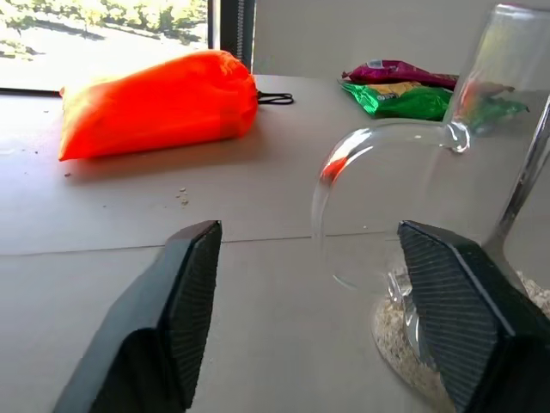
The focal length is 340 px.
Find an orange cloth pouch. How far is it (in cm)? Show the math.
Location: (198, 98)
Endpoints: (63, 116), (256, 89)
Size in pixels = √((256 - 63)² + (116 - 89)²) = 195 px
True size ≈ 15.4 cm
Distance = focal length × true size / size in pixels = 340 × 15.4 / 195 = 26.9 cm
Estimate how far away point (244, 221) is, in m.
0.19
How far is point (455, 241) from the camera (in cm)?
7.8
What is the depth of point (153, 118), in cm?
23.4
